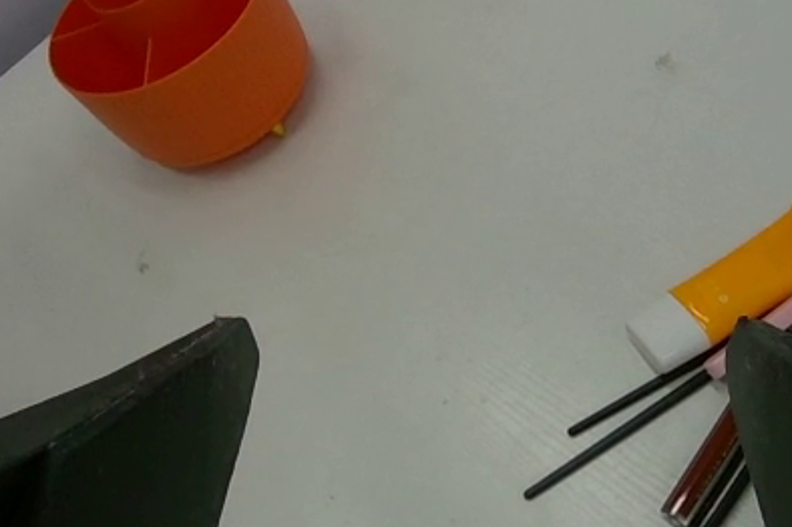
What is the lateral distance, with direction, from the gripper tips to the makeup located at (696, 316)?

That's 100 mm right.

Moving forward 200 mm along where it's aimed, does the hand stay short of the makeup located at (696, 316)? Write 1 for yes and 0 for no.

0

